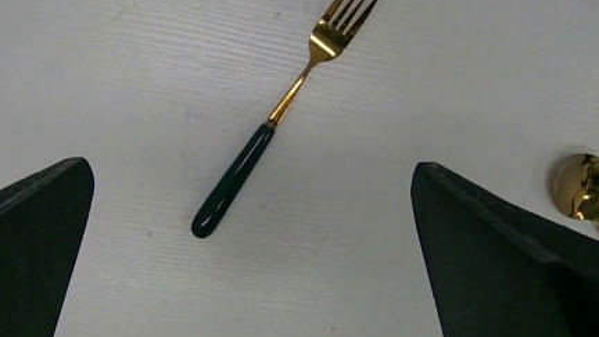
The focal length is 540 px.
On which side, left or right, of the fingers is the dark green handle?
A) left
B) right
A
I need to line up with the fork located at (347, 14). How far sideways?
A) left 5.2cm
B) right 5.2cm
B
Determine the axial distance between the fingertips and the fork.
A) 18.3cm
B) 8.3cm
A
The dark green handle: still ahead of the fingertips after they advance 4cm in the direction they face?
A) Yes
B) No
A
